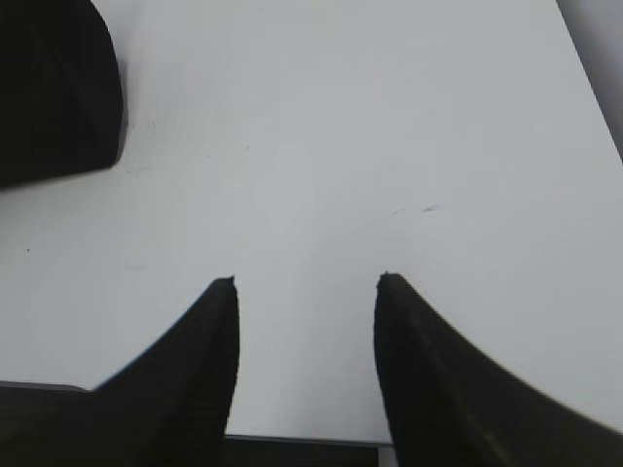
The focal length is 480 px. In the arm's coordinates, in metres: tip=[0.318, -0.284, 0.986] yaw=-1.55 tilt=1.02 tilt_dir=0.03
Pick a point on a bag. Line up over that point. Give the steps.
Bag: pixel (54, 92)
Where the gripper would land: (310, 445)
Gap right in the picture ~ -0.178 m
Gap up in the picture ~ 0.223 m
Picture right, in the arm's axes = (cos(yaw), sin(yaw)) = (cos(-1.55), sin(-1.55)) = (0.021, -1.000)
Picture up, in the arm's axes = (-sin(yaw), cos(yaw)) = (1.000, 0.021)
Move = gap right * picture right + gap up * picture up = -0.178 * (0.021, -1.000) + 0.223 * (1.000, 0.021) = (0.219, 0.183) m
Goal = tip + move = (0.318, -0.284) + (0.219, 0.183) = (0.537, -0.101) m
Length of the move = sqrt(0.219**2 + 0.183**2) = 0.285 m
Lined up before moving (within 0.02 m)? 0.285 >= 0.02, so no
